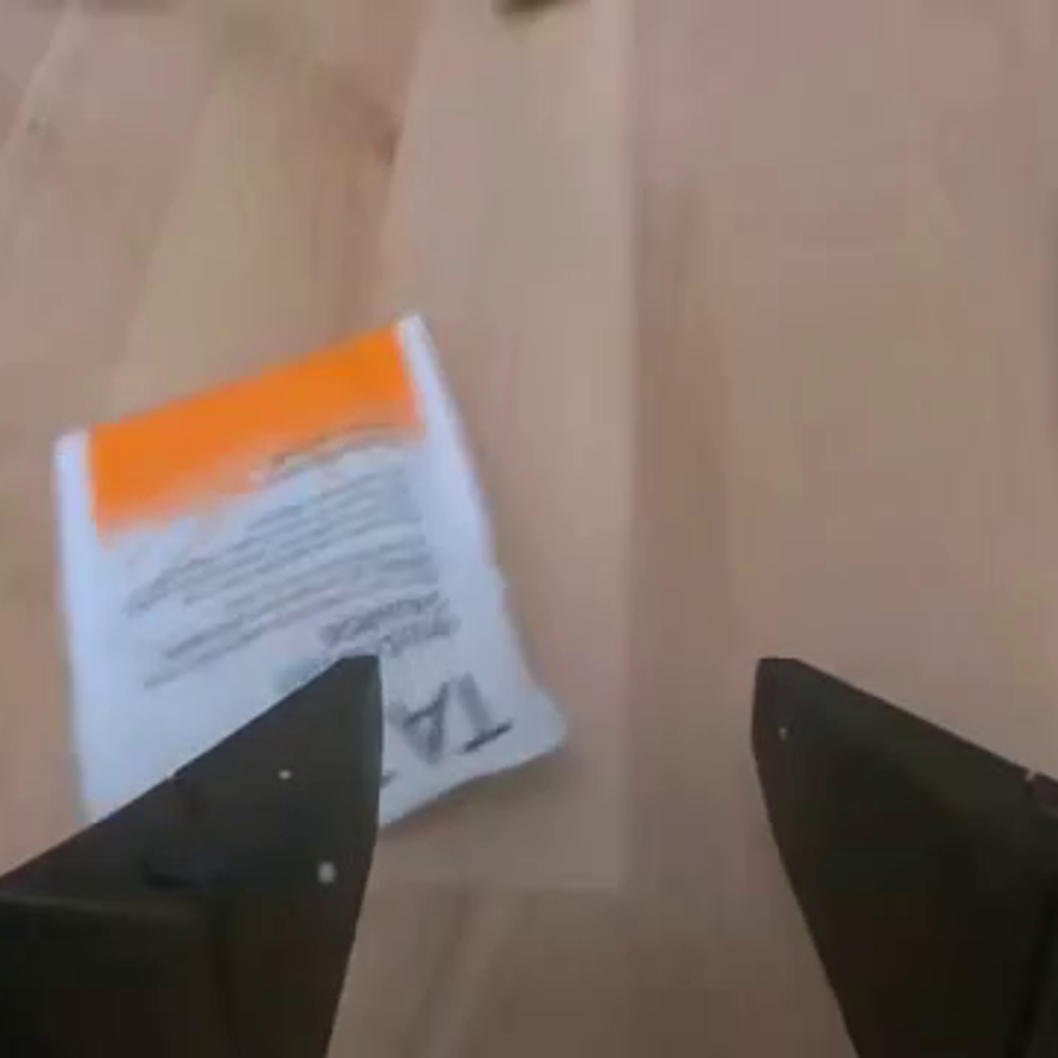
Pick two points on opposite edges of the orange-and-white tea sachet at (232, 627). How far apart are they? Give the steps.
True size ≈ 6.8 cm
Opposite edges: (70, 683), (493, 539)
Size in pixels = √((493 - 70)² + (683 - 539)²) = 447 px
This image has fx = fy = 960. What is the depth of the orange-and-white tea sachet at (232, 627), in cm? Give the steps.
Distance = focal length · true size / size in pixels = 960 · 6.8 / 447 = 14.6 cm
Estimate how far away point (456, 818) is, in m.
0.125
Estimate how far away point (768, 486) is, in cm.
13.9
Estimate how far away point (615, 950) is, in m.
0.114
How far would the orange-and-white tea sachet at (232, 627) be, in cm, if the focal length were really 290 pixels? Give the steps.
Distance = focal length · true size / size in pixels = 290 · 6.8 / 447 = 4.4 cm
